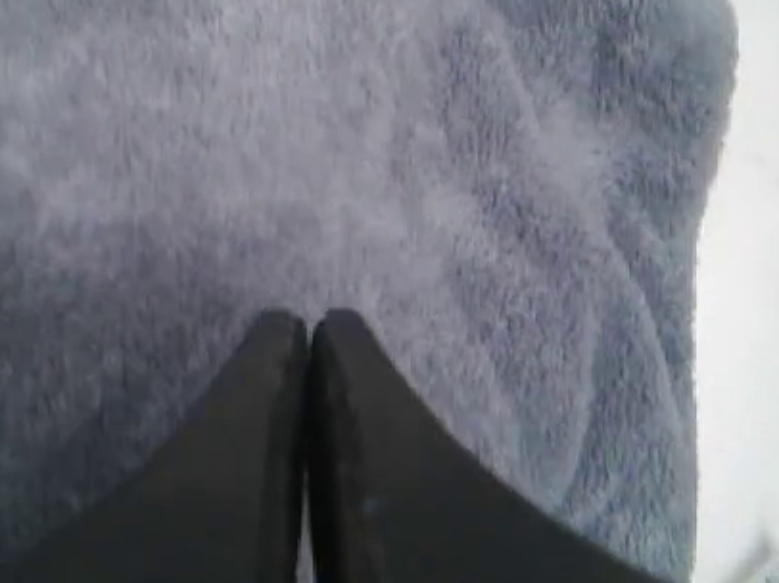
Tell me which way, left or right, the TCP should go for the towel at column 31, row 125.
left
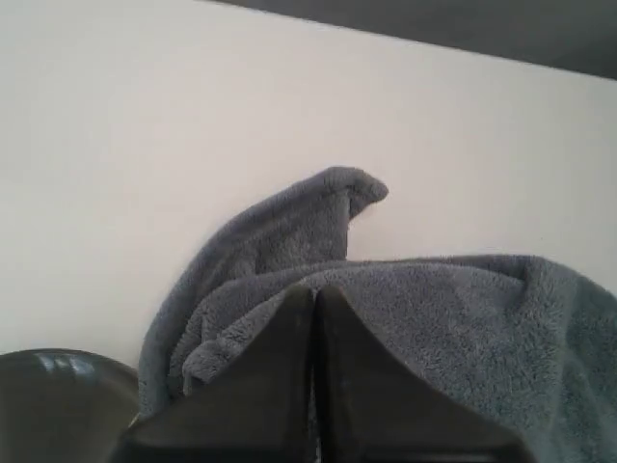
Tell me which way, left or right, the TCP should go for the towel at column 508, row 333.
right
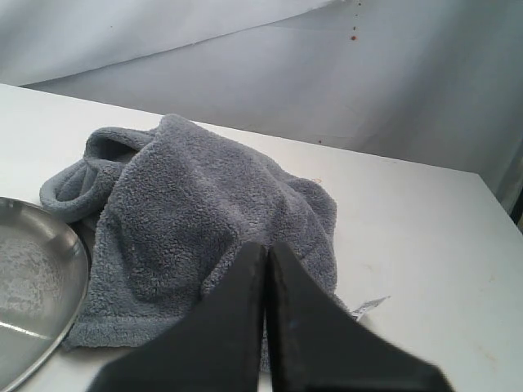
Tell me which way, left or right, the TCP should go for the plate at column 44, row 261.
left
